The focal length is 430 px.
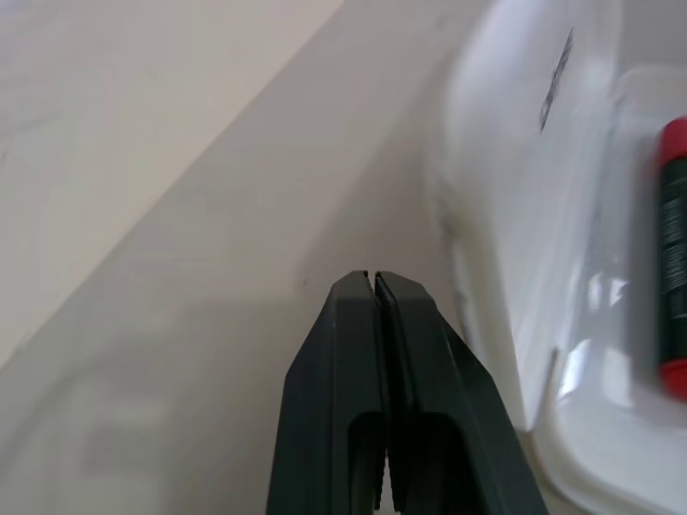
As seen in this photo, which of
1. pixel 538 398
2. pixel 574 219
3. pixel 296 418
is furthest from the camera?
pixel 574 219

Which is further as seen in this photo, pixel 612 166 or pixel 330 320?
pixel 612 166

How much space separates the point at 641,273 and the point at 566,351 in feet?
0.13

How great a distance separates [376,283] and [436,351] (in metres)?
0.03

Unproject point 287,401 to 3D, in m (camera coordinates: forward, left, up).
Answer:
(0.062, 0.008, -0.021)

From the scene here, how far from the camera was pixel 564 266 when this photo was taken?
0.13 m

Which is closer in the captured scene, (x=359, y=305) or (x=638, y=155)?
(x=359, y=305)

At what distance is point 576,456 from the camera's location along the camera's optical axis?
0.336 ft

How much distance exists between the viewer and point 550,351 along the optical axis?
0.378 ft

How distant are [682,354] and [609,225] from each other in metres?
0.06

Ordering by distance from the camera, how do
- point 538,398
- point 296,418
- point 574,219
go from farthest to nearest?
point 574,219 > point 538,398 > point 296,418

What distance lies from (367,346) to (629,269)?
109 mm

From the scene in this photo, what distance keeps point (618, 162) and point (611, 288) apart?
62mm

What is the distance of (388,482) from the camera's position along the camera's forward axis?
0.309 ft

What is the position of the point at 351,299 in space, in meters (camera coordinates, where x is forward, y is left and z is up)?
(0.077, -0.002, -0.007)

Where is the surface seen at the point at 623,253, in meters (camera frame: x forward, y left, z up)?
(0.136, -0.092, 0.002)

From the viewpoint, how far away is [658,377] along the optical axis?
0.11 meters

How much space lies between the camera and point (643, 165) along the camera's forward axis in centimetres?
15.9

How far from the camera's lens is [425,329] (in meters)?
0.07

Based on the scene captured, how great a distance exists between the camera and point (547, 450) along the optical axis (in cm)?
10.4

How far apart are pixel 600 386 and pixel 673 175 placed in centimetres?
7.8

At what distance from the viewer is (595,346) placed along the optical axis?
11.8cm

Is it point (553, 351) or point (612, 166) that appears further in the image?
point (612, 166)
